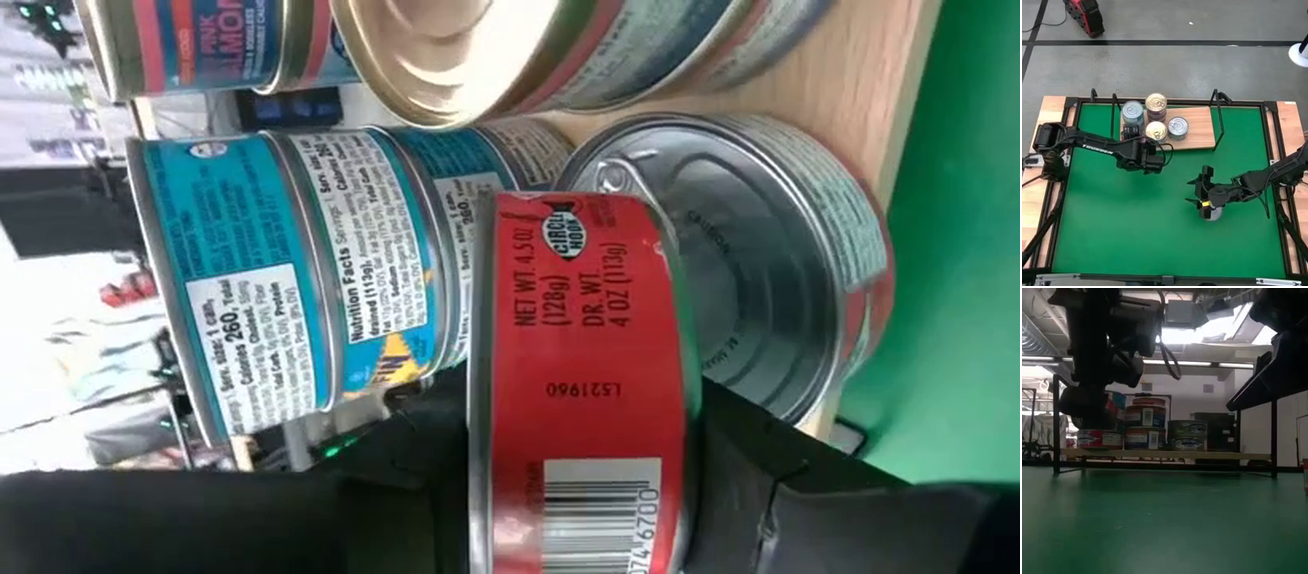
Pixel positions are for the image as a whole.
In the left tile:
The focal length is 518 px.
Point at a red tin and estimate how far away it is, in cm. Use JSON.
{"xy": [582, 376], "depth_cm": 7.4}
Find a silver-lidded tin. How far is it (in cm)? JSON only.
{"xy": [749, 253], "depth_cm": 10.6}
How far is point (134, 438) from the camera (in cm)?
340.6
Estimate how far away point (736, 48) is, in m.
0.10
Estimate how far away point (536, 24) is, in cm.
6.7
